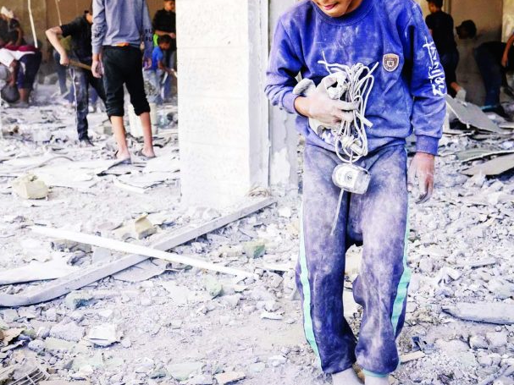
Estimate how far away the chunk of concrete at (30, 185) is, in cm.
555.9
